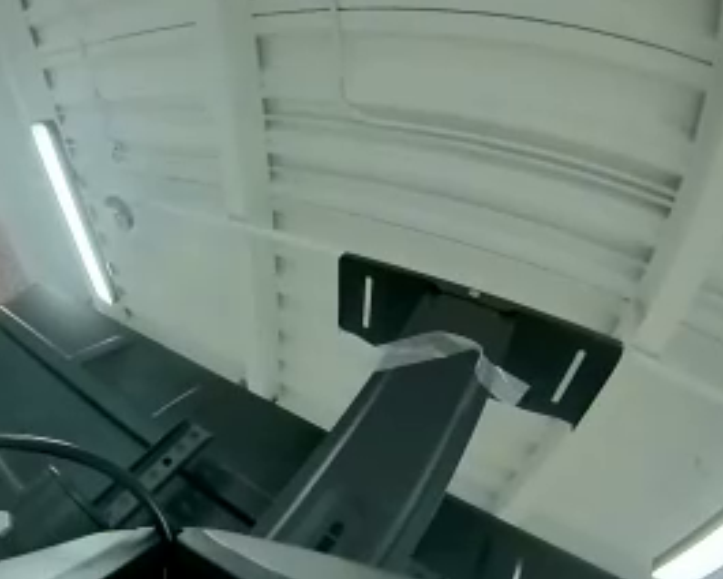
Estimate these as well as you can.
From where this photo was taken, how far away is the point at [366, 200]? In metres, please.
1.63 m

Which sits closer to the camera, the point at [132, 238] or the point at [399, 206], in this frame?
the point at [399, 206]

The point at [61, 4] and the point at [132, 238]: distance? In metres, please.
1.41 m

